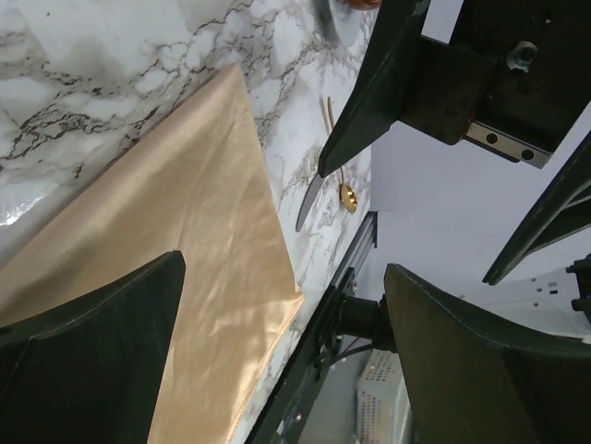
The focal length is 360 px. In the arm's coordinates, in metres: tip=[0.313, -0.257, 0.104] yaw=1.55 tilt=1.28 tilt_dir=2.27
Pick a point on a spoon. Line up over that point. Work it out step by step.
Spoon: pixel (347, 196)
Spot straight below the gripper: (124, 252)
Error right in the image ≈ 0.412 m
Error up in the image ≈ -0.015 m, ignoring height (the point only appears above the landing spot because of the viewpoint)
Image right, in the arm's axes = (cos(yaw), sin(yaw)) = (cos(1.55), sin(1.55)) = (0.021, 1.000)
Image up, in the arm's axes = (-sin(yaw), cos(yaw)) = (-1.000, 0.021)
Move = error right × image right + error up × image up = 0.412 × (0.021, 1.000) + (-0.015) × (-1.000, 0.021) = (0.024, 0.412) m
Goal = tip + move = (0.313, -0.257) + (0.024, 0.412) = (0.337, 0.155) m
Distance to move = √(0.024² + 0.412²) = 0.413 m
Already lined up (within 0.02 m)? 0.413 ≥ 0.02, so no
